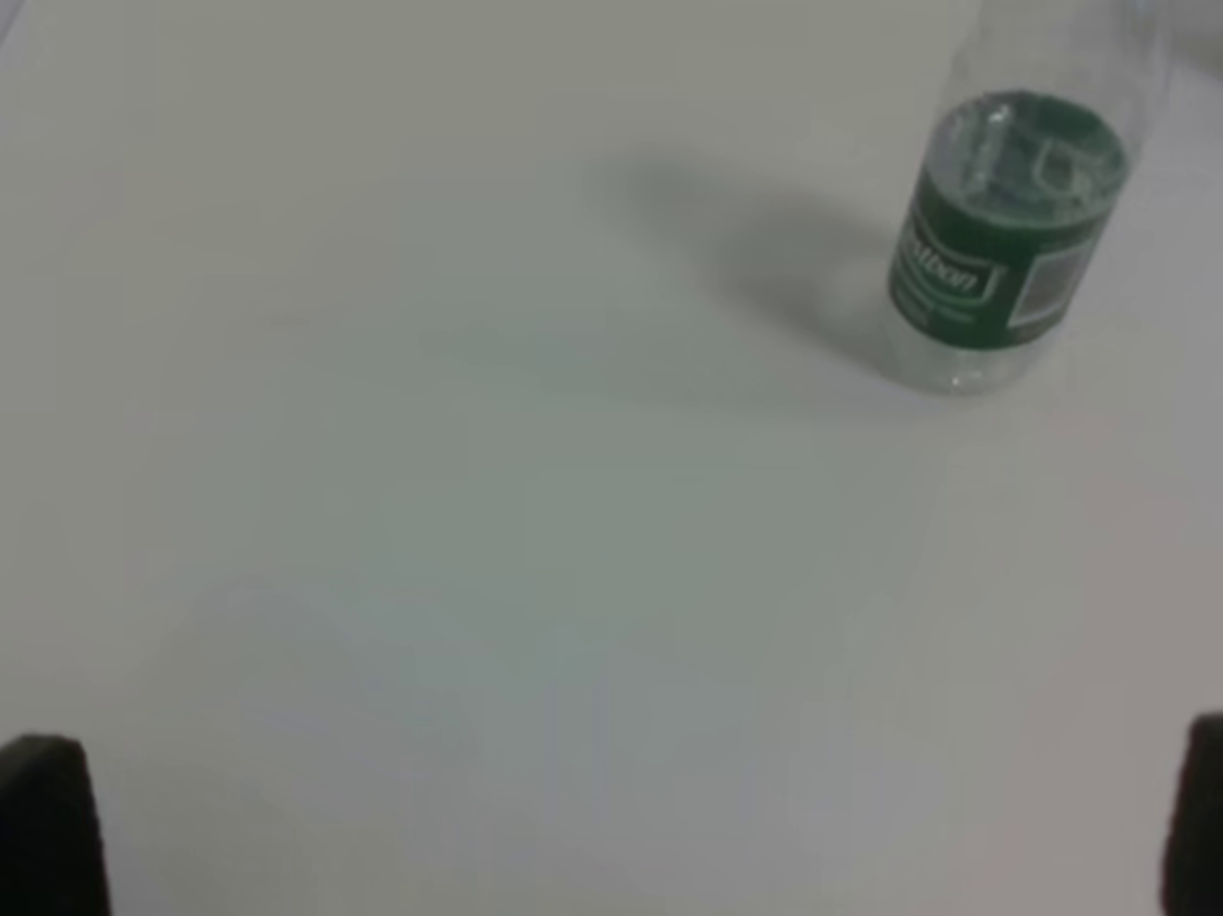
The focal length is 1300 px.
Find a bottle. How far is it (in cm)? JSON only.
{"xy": [1058, 80], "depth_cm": 36.7}
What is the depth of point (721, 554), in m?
0.42
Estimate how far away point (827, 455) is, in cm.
44.9
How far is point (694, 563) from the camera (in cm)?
42.3
